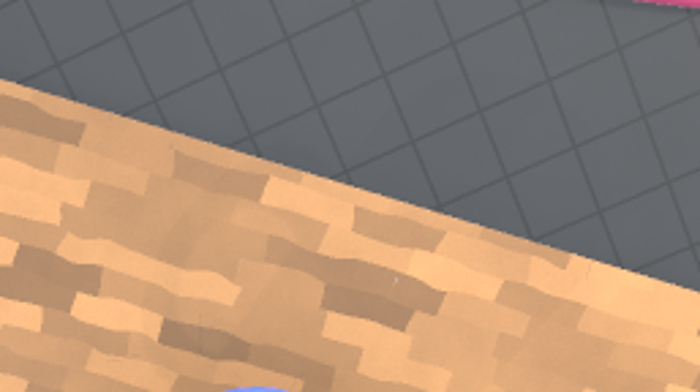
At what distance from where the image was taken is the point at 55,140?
1.145 ft

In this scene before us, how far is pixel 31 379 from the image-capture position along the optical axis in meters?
0.363

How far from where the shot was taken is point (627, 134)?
369mm

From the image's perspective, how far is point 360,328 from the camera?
1.214 feet

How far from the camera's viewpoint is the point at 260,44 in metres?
0.352
